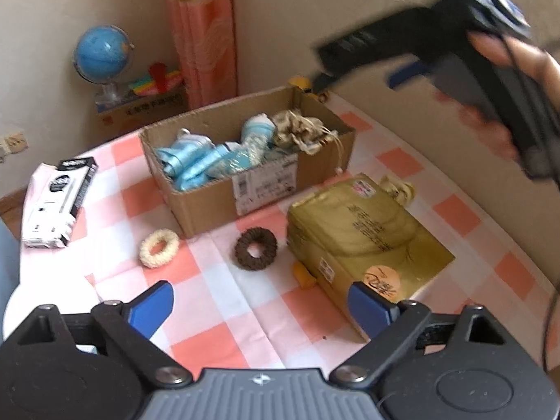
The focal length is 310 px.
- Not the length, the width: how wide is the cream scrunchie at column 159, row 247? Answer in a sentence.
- The span of the cream scrunchie at column 159, row 247 from edge to edge is 4.8 cm.
